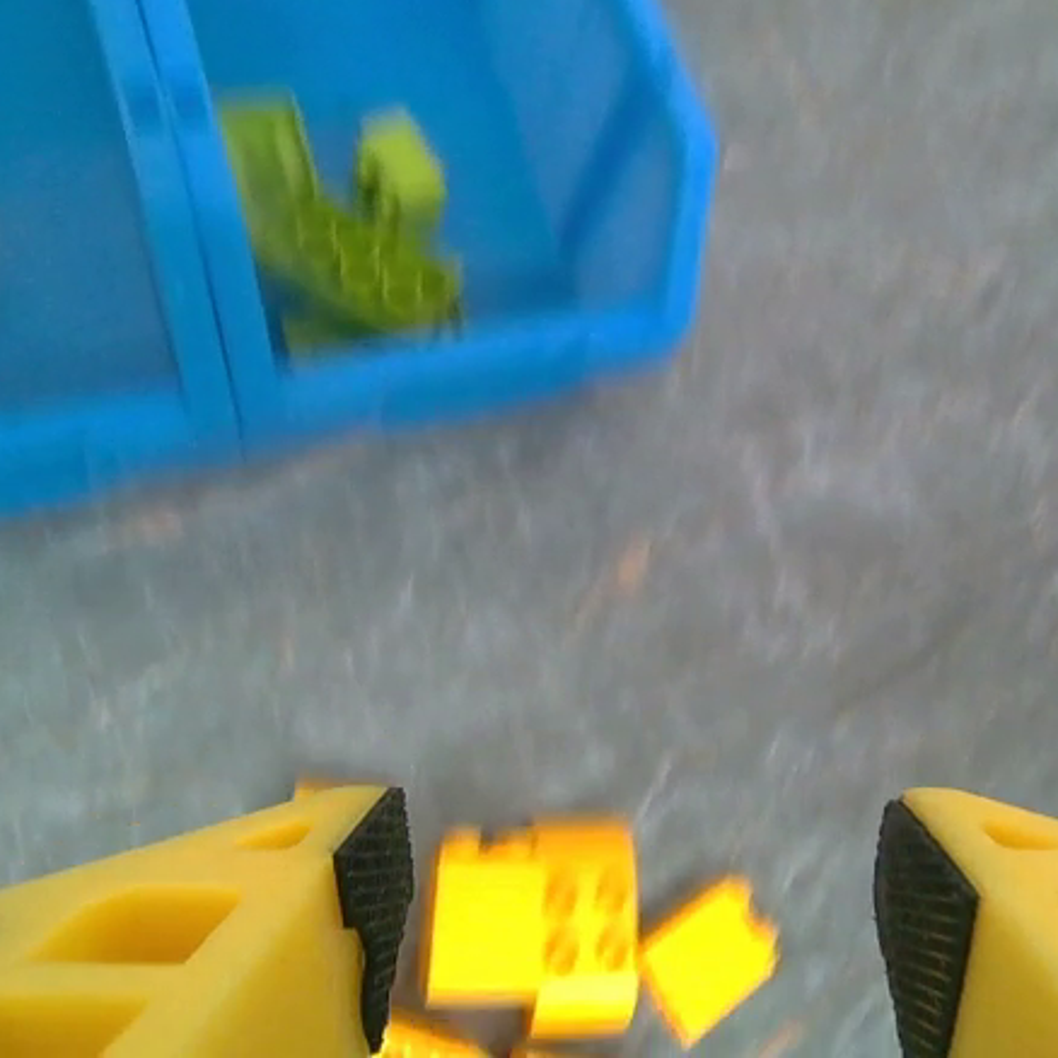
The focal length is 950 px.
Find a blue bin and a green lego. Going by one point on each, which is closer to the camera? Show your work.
Blue bin: at (501, 18), depth ≈ 39.7 cm
Green lego: at (397, 175), depth ≈ 34.1 cm
Depths: 34.1 < 39.7
Closer to the camera: green lego
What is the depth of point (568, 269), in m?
0.385
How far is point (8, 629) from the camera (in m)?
0.288
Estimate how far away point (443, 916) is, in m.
0.270
